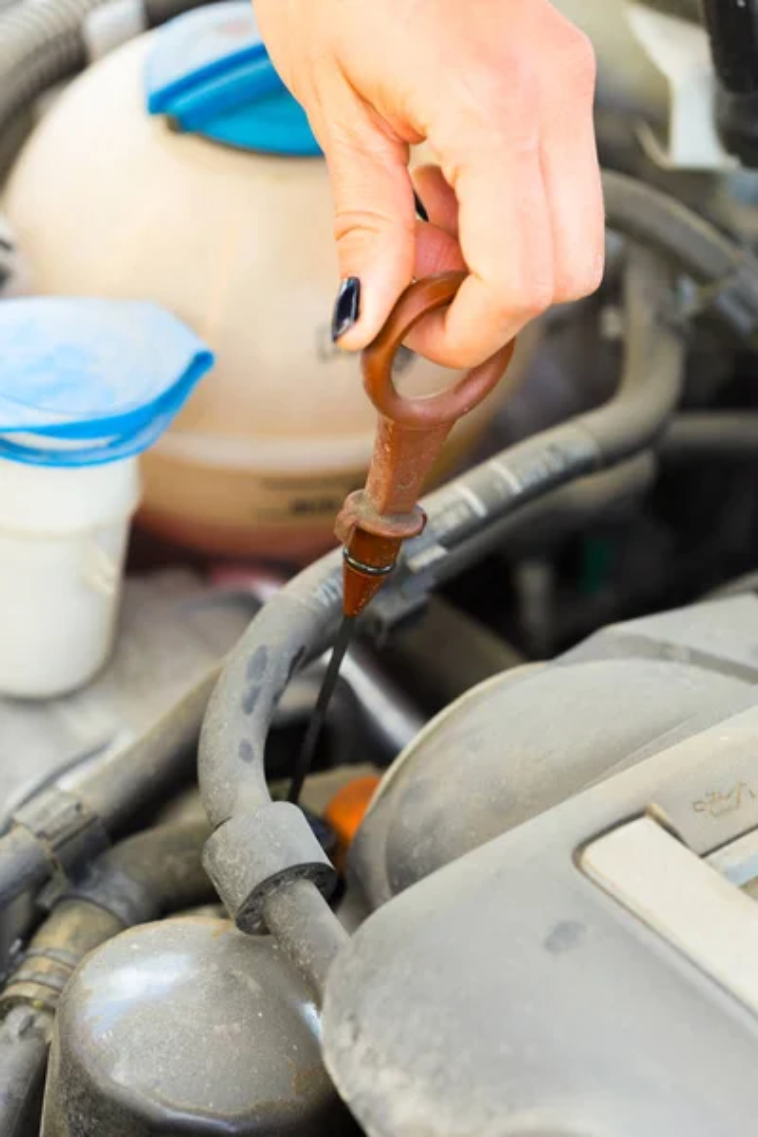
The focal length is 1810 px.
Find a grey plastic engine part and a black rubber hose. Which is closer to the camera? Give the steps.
Grey plastic engine part: pixel (190, 1039), depth ≈ 50.8 cm
Black rubber hose: pixel (319, 607), depth ≈ 64.1 cm
Compare the depths: 50.8 < 64.1
Closer to the camera: grey plastic engine part
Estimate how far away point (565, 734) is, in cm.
57.1
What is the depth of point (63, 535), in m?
0.70
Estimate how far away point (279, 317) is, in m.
0.74
